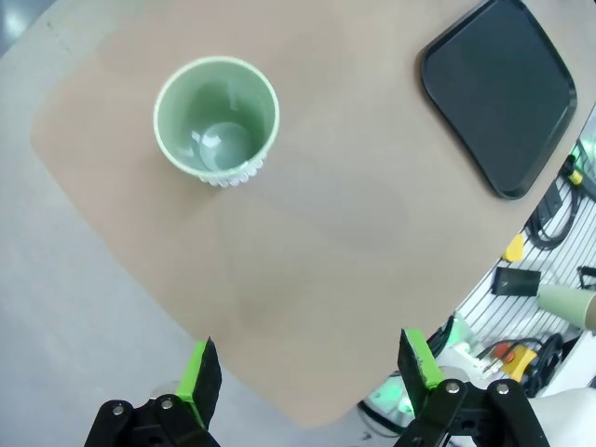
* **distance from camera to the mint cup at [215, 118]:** 0.35 m
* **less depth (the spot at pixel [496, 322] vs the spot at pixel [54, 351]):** the spot at pixel [496, 322]
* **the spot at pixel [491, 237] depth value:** 0.44 m
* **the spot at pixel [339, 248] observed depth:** 0.40 m
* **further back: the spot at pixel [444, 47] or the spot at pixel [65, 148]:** the spot at pixel [444, 47]
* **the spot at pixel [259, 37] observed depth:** 0.37 m
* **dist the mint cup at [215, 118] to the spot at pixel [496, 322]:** 0.68 m
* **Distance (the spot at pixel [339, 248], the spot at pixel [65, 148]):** 0.36 m
